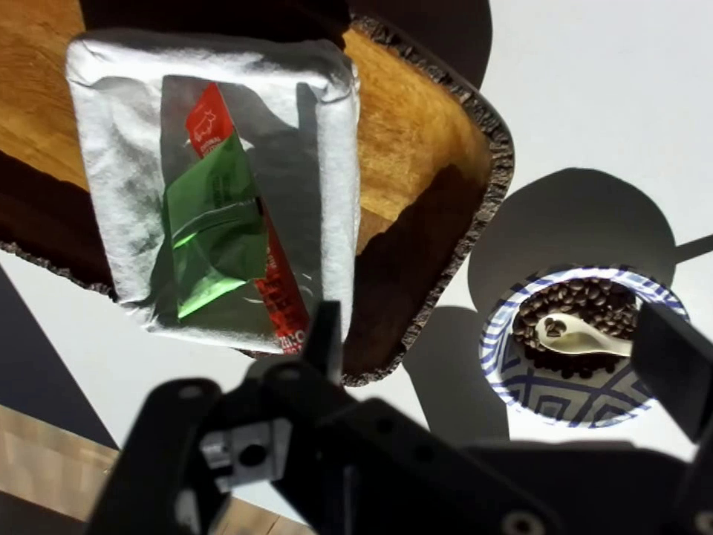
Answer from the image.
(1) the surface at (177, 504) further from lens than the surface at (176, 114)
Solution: no
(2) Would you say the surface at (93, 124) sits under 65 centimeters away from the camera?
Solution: yes
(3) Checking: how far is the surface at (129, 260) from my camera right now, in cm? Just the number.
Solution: 33.4
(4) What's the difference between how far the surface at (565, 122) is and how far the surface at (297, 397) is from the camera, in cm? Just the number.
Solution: 24.5
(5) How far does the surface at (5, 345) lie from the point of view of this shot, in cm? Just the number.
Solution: 53.1
